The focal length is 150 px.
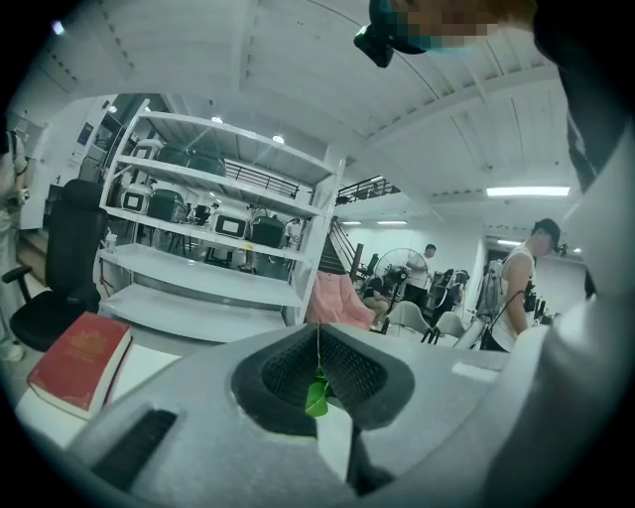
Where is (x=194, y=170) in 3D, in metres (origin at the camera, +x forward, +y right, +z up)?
(0.821, -0.884, 0.581)

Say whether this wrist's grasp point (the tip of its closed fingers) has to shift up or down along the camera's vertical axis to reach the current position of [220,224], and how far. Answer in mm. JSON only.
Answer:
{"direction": "up", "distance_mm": 263}

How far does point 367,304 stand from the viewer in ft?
8.427

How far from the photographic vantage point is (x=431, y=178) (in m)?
2.273

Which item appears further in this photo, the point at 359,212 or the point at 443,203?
the point at 359,212

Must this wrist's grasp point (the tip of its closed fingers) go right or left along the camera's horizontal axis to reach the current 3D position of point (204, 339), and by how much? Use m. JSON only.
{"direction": "left", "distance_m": 0.981}

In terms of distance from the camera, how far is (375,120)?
154.4 centimetres

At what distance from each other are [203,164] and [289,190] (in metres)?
6.836

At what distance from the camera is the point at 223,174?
109.4 centimetres

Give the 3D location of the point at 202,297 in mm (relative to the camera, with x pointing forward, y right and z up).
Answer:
(1496, -1377, -559)

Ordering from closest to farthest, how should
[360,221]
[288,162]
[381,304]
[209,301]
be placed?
[288,162]
[209,301]
[381,304]
[360,221]

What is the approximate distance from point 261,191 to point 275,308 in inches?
58.50

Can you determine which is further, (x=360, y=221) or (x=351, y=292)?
(x=360, y=221)

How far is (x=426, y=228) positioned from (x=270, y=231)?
15.410 ft

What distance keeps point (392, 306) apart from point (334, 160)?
2329 millimetres

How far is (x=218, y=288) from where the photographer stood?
1.072 meters

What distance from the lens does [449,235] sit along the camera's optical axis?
3.353 m

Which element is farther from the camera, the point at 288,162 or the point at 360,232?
the point at 360,232

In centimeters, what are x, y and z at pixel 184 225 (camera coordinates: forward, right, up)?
(98.4, -110.2, 20.6)

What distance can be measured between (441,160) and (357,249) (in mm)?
3317

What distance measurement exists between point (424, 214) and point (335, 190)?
4180mm

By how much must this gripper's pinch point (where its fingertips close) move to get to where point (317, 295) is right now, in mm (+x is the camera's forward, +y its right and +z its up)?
(1429, -17, -417)

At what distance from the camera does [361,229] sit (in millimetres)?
6461

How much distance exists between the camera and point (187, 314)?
1.159 meters

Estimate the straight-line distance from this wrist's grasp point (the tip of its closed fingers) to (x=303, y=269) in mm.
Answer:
1636

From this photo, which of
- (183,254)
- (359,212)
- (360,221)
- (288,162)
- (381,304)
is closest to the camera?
(288,162)

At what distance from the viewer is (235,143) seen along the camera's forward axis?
3.573ft
